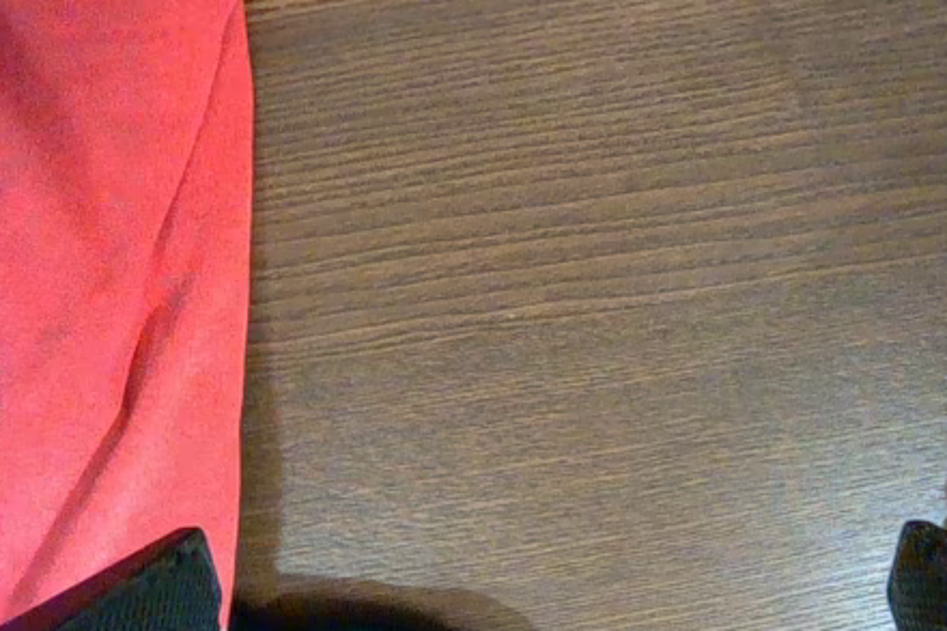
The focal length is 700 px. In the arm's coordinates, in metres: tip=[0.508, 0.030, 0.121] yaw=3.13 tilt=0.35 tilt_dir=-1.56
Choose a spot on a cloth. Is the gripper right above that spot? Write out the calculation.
Cloth: pixel (63, 65)
Going straight down, the gripper lands at: (558, 380)
Offset right in the image ≈ -0.138 m
Offset up in the image ≈ 0.090 m
Image right, in the arm's axes = (cos(yaw), sin(yaw)) = (cos(3.13), sin(3.13)) = (-1.000, 0.012)
Image up, in the arm's axes = (-sin(yaw), cos(yaw)) = (-0.012, -1.000)
Move = offset right * image right + offset up * image up = -0.138 * (-1.000, 0.012) + 0.090 * (-0.012, -1.000) = (0.137, -0.092) m
New position = tip + move = (0.508, 0.030) + (0.137, -0.092) = (0.645, -0.062) m
Distance to move = sqrt(0.137^2 + (-0.092)^2) = 0.165 m
Lined up (within 0.02 m)? 0.165 >= 0.02, so no
